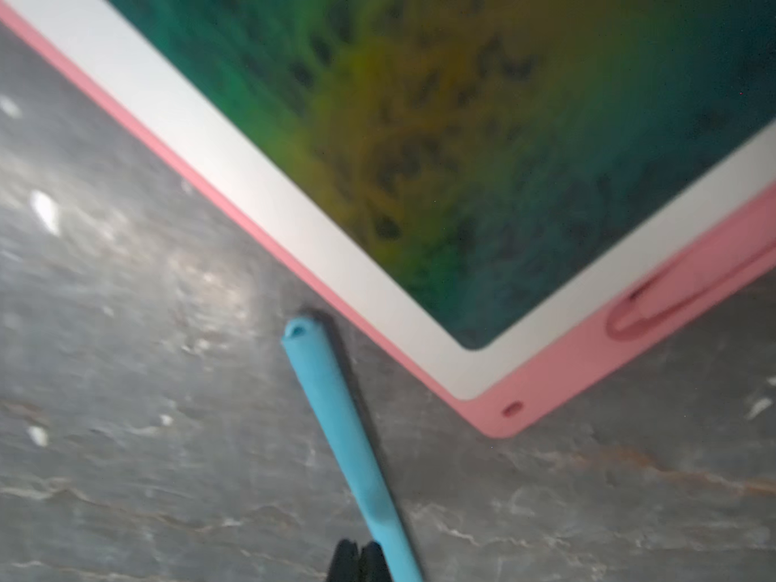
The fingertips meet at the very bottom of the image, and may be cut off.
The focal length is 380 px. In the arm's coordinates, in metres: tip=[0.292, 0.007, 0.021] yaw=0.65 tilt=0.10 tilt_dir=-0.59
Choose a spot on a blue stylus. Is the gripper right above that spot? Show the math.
Blue stylus: pixel (307, 345)
Going straight down, the gripper lands at: (371, 514)
Gap right in the image: about -0.013 m
Gap up in the image: about 0.052 m
Image right, in the arm's axes = (cos(yaw), sin(yaw)) = (cos(0.65), sin(0.65)) = (0.796, 0.605)
Image up, in the arm's axes = (-sin(yaw), cos(yaw)) = (-0.605, 0.796)
Move = gap right * image right + gap up * image up = -0.013 * (0.796, 0.605) + 0.052 * (-0.605, 0.796) = (-0.042, 0.034) m
New position = tip + move = (0.292, 0.007) + (-0.042, 0.034) = (0.250, 0.041) m
Distance to move = sqrt((-0.042)^2 + 0.034^2) = 0.054 m
Lined up (within 0.02 m)? 0.054 >= 0.02, so no
